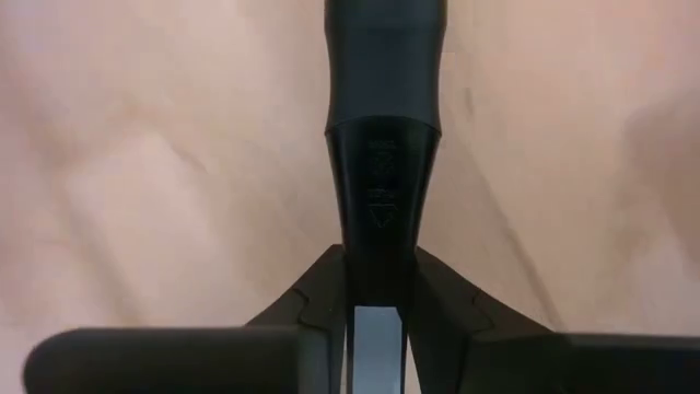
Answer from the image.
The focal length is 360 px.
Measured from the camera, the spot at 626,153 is 12cm away.
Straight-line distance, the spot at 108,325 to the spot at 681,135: 22cm.
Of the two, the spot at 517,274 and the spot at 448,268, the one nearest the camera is the spot at 448,268.
